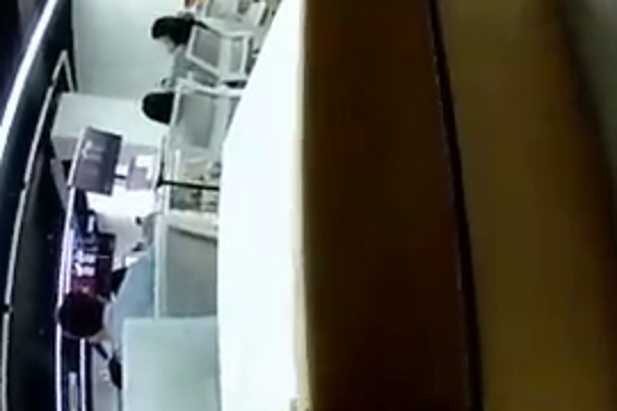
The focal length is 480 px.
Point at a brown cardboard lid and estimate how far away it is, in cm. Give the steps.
Pixel: (387, 259)
Opposite edges: (304, 269), (466, 253)
Apparent span = √((466 − 304)² + (269 − 253)²) = 163 px
Physical span ≈ 4.2 cm
Depth = focal length × physical span / apparent span = 480 × 4.2 / 163 = 12.4 cm
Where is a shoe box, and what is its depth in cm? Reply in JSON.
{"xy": [540, 213], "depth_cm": 17.1}
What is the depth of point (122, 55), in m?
5.08
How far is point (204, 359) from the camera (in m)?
1.11
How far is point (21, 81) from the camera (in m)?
3.64
